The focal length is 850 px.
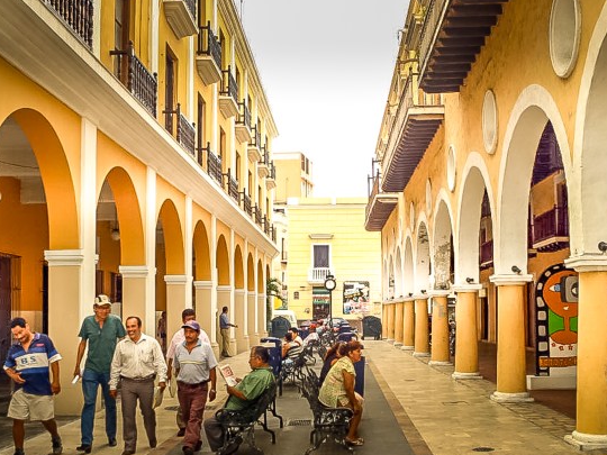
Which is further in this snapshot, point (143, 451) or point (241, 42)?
point (241, 42)

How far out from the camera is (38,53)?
1032cm

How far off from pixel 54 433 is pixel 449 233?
14.7 m

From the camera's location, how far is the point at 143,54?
52.8 feet

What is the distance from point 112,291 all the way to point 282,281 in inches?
1414

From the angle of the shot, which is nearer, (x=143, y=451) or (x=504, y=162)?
(x=143, y=451)

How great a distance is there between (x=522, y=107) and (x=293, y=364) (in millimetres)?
7278

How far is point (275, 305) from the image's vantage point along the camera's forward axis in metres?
62.6

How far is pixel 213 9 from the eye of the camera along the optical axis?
23.5 metres

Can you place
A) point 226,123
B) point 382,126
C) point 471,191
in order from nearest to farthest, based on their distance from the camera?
point 471,191 < point 226,123 < point 382,126

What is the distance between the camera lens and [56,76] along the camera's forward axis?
36.5 ft

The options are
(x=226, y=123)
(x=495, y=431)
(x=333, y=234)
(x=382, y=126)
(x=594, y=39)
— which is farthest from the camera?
(x=333, y=234)

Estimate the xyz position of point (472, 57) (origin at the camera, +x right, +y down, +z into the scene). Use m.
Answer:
(3.17, -3.18, 15.99)

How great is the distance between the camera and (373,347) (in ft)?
113

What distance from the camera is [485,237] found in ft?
110

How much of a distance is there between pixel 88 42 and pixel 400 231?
21042 millimetres

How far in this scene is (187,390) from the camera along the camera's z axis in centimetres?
1015

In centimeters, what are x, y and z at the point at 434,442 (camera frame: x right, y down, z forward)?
(165, 271, 1073)

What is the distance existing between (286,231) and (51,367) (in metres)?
51.4

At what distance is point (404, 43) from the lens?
27556 mm

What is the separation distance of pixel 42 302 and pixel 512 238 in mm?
11386

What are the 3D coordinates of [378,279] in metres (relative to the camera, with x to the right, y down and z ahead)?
(5.11, 3.53, 58.08)

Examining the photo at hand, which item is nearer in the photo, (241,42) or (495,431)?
(495,431)
